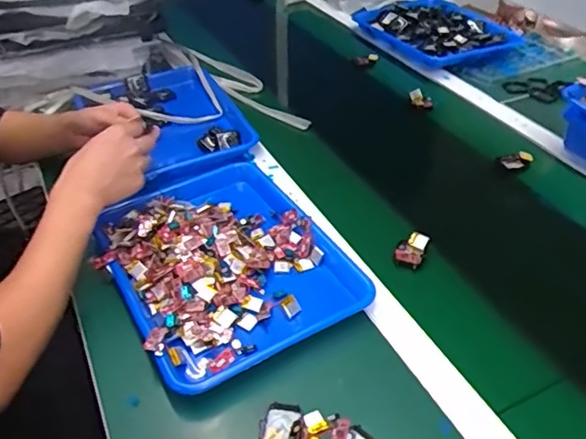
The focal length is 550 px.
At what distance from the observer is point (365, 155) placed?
903 millimetres

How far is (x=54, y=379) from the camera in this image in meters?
0.63

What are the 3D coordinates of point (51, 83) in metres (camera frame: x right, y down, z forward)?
(-0.441, -0.248, 1.003)

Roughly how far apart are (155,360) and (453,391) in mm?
319

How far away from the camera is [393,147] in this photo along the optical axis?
35.52 inches

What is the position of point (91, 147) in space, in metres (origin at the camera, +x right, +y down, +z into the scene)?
(-0.227, -0.082, 0.619)

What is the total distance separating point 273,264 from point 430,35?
2.370 feet

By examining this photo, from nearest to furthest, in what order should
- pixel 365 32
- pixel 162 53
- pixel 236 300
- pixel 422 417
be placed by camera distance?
pixel 422 417
pixel 236 300
pixel 162 53
pixel 365 32

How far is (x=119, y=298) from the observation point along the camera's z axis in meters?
0.65

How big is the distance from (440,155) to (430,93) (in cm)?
17.8

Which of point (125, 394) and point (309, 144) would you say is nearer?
point (125, 394)

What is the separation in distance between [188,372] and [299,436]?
0.446 ft

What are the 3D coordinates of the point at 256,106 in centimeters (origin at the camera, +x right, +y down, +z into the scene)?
(-6.6, -20.2, 98.0)

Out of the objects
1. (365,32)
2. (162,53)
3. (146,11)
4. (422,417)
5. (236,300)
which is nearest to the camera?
(422,417)

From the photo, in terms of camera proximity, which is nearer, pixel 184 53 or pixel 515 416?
pixel 515 416

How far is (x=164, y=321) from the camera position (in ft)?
1.96

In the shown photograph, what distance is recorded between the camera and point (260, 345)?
588 mm

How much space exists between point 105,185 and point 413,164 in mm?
487

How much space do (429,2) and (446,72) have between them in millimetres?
318

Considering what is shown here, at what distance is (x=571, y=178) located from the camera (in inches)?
34.72

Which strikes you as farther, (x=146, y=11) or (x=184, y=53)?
(x=184, y=53)

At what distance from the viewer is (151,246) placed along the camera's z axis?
667 mm

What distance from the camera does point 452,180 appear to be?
33.79 inches
